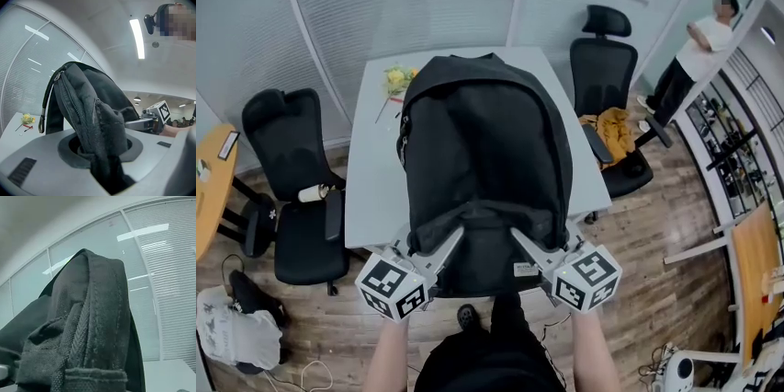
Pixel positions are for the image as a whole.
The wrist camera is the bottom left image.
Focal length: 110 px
(1) Which is nearer in depth, point (7,258) or point (40,245)?
Solution: point (40,245)
(2) Not the pixel distance, the real one: how far is point (33,257) from point (149,313)?
Solution: 1.74 m
(3) How far off is point (21,261) from point (18,281)?
Solution: 0.37 m
(4) Point (33,257) is how far from the camera?
Solution: 1.60 m
